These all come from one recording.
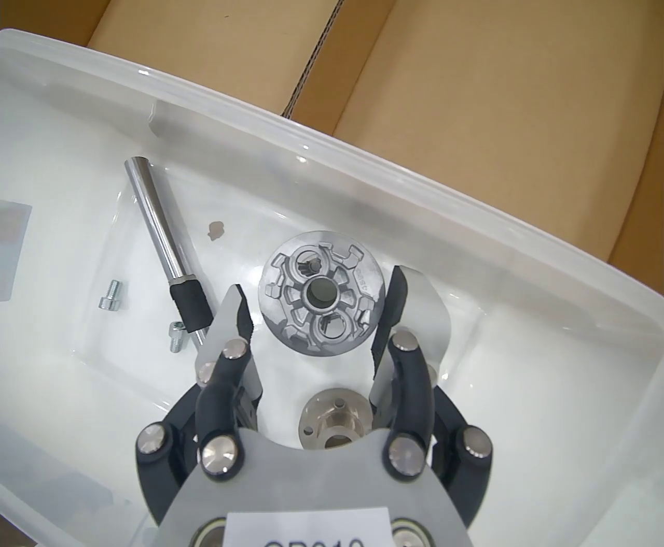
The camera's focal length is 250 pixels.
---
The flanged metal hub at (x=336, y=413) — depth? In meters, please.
roughly 0.167 m

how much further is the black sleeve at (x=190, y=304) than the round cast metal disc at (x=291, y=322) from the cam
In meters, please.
roughly 0.056 m

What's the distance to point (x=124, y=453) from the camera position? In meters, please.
roughly 0.190 m

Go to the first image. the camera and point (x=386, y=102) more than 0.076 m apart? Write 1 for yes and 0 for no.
1

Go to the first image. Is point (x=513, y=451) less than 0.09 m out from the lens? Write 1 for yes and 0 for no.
0

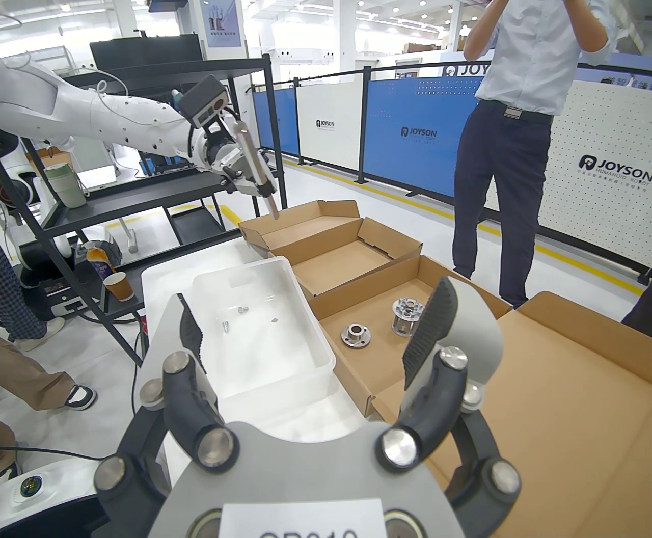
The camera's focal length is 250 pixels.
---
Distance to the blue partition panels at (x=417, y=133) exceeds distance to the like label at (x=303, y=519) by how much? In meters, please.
roughly 2.119 m

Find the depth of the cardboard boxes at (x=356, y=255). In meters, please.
roughly 0.699 m

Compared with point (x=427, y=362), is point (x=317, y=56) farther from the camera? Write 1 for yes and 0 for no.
1

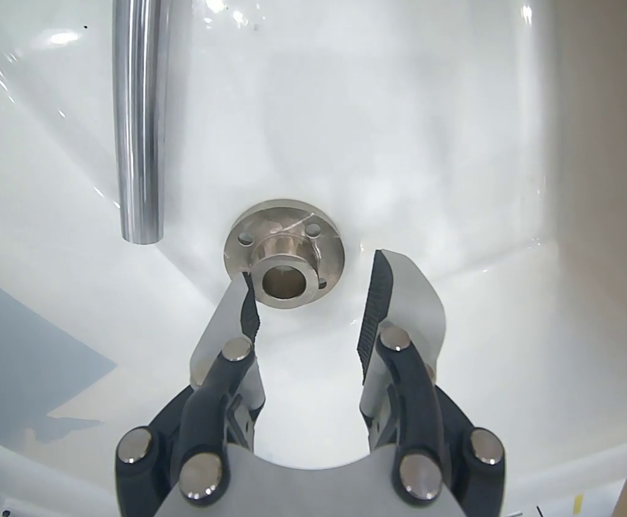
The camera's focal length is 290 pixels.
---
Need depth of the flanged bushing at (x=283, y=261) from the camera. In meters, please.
roughly 0.121 m

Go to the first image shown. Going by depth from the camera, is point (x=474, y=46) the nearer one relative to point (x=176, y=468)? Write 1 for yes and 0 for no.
0

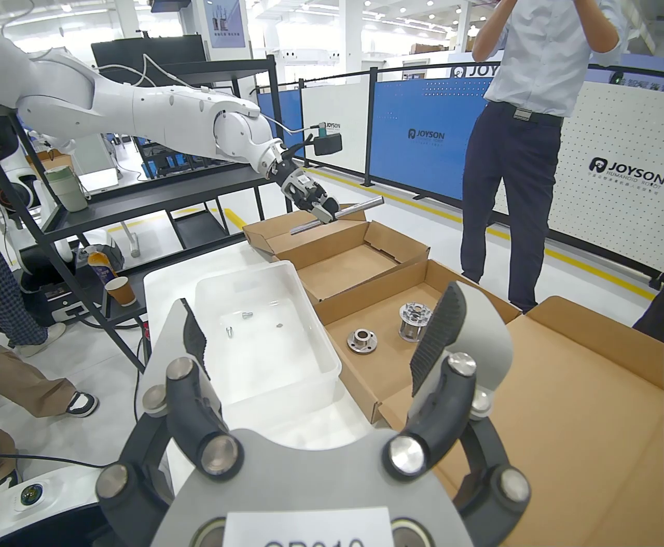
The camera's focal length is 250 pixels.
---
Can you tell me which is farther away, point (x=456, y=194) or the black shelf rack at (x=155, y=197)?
point (x=456, y=194)

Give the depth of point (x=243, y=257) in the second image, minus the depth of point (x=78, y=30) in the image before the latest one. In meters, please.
0.578 m

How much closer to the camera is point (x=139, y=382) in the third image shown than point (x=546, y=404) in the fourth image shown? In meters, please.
0.104 m

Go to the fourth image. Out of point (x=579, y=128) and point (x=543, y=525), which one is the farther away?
point (x=579, y=128)

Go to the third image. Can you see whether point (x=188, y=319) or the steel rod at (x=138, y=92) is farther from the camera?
point (x=188, y=319)

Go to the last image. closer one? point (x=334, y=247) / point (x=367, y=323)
point (x=367, y=323)

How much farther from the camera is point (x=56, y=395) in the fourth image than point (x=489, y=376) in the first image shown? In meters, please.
0.719 m

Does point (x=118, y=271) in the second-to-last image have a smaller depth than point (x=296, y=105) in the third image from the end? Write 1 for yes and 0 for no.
1

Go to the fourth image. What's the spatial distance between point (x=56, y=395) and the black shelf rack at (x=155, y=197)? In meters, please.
roughly 0.868 m

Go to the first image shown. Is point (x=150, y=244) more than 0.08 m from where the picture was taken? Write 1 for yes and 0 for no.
1

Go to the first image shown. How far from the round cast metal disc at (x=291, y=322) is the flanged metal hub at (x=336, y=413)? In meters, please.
roughly 0.097 m

